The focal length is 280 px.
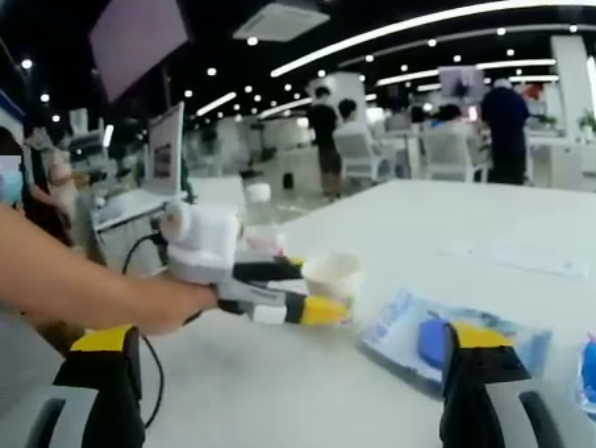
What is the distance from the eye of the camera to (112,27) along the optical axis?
59.1 centimetres

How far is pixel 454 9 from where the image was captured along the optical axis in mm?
2432

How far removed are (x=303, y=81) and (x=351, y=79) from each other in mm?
987

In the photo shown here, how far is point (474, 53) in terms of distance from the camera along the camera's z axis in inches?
157.02

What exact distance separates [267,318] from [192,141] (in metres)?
4.929

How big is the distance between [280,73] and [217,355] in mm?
5343

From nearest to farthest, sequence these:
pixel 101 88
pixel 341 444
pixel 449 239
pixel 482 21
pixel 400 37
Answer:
1. pixel 341 444
2. pixel 449 239
3. pixel 101 88
4. pixel 482 21
5. pixel 400 37

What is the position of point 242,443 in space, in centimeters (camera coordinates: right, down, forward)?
(-4.5, 19.2, 18.4)

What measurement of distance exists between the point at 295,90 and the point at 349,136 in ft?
8.682

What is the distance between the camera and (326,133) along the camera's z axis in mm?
3500

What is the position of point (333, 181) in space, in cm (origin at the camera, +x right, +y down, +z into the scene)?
(47.8, -57.0, 369.5)

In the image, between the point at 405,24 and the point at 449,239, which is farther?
the point at 405,24

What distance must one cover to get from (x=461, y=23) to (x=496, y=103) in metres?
2.867

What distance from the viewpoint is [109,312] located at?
19.4 centimetres

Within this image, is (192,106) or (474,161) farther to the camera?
(192,106)

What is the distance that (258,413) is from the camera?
0.718ft

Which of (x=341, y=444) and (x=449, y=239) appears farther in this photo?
(x=449, y=239)

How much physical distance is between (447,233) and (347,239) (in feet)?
0.730

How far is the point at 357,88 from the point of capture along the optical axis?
199.07 inches

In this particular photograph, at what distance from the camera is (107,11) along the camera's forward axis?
1.852 feet

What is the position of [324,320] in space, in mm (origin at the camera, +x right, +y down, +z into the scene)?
(28, 101, 279)

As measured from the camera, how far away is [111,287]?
0.200 meters

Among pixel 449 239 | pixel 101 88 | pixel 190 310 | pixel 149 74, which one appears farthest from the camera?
pixel 101 88
